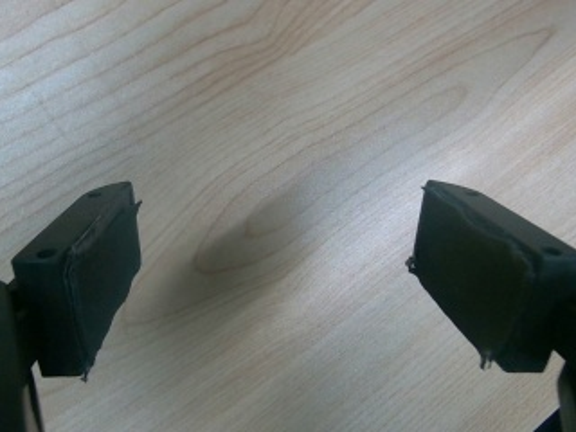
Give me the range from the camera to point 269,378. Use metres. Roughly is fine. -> roughly 0.14 metres
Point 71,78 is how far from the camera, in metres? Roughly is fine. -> roughly 0.13 metres
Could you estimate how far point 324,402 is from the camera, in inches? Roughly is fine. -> roughly 6 inches
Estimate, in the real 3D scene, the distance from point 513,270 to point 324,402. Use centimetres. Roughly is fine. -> roughly 9 centimetres
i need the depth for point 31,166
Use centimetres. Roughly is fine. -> roughly 12 centimetres
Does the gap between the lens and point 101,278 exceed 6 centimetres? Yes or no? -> yes
